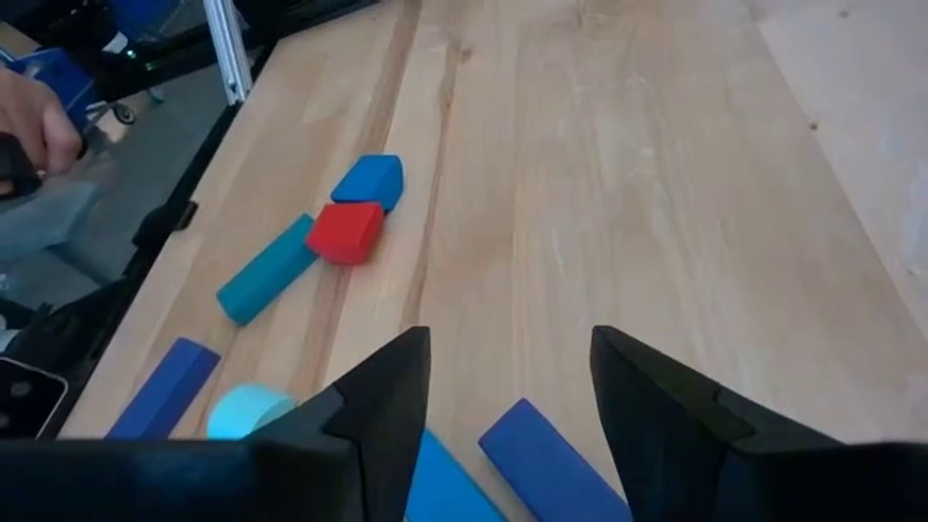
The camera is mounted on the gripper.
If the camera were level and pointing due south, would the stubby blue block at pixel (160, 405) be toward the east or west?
East.

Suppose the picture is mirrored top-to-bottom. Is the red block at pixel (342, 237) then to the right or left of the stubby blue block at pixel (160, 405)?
Right.

